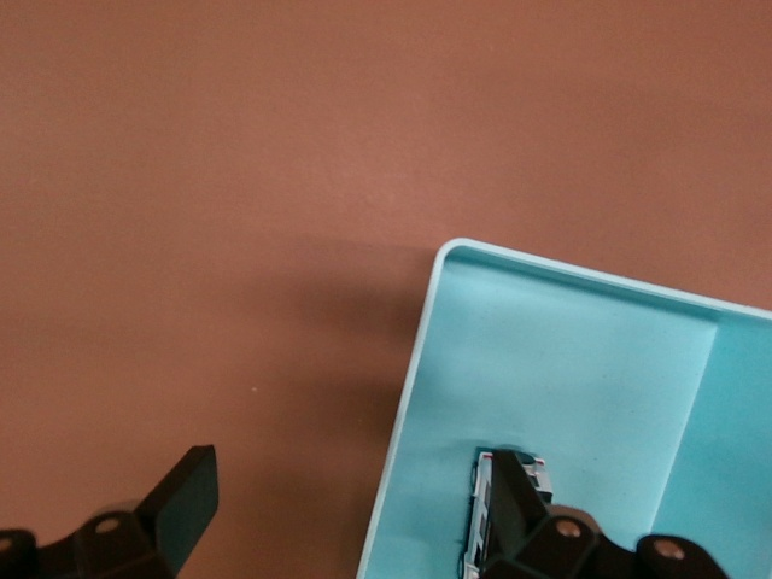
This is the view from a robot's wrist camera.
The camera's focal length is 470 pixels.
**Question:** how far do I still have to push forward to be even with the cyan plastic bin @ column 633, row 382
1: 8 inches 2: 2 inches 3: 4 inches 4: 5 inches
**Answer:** 1

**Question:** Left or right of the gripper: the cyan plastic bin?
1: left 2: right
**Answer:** 2

